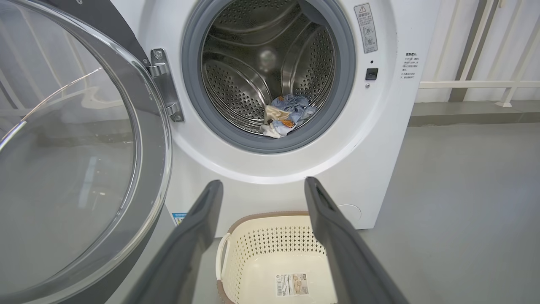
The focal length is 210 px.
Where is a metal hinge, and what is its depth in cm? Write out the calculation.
Pixel: (158, 70)
Edges: (153, 49), (173, 121)
Size in the image = sqrt((173 - 153)^2 + (121 - 49)^2) = 75 px
Actual size: about 13.4 cm
Depth = focal length * actual size / size in the image = 210 * 13.4 / 75 = 37.5 cm
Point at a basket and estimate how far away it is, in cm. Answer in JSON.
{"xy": [274, 269], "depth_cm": 53.8}
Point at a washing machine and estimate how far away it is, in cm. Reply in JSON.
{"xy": [143, 80], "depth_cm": 23.4}
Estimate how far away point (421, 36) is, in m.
0.338
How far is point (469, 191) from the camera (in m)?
0.719
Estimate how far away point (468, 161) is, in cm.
86.4
